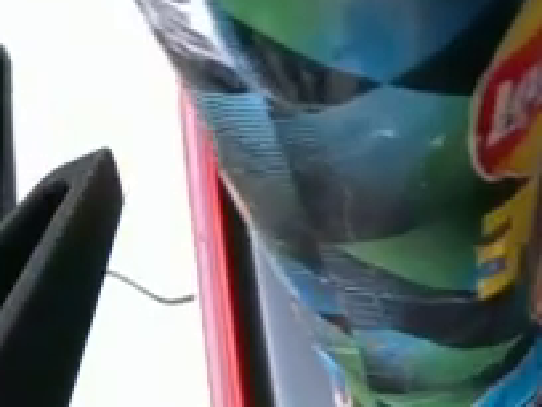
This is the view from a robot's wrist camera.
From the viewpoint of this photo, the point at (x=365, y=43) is 3.8 inches away.
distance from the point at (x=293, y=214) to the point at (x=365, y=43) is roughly 1.7 inches
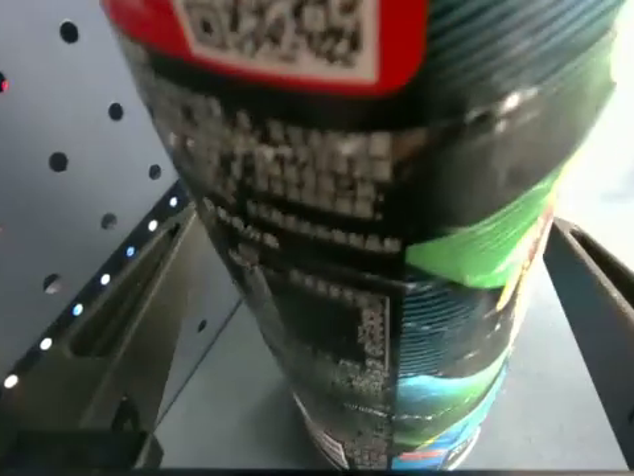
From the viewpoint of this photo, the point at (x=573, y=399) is 5.8 inches away.
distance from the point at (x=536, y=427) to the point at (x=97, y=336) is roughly 5.5 inches
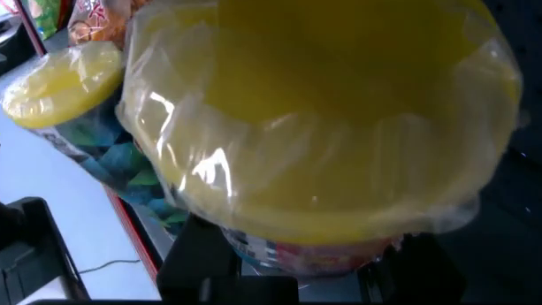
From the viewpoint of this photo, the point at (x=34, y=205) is 21.5 inches away.
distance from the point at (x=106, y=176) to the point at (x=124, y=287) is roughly 51.7 inches
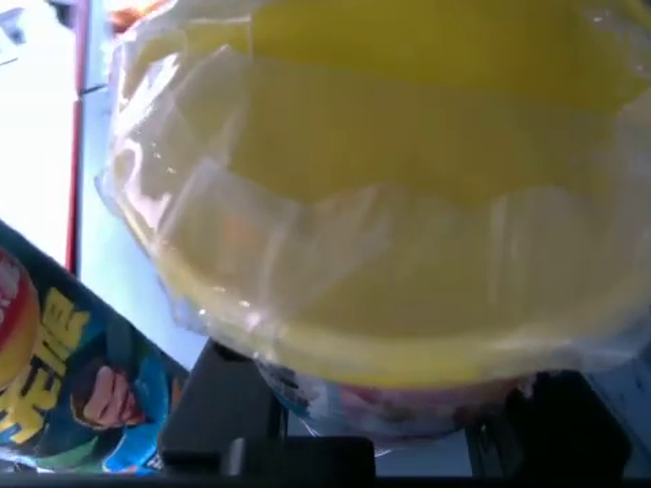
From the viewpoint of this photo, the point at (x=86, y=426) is 6.7 inches away.
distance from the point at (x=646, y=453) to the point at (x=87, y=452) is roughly 10.2 inches
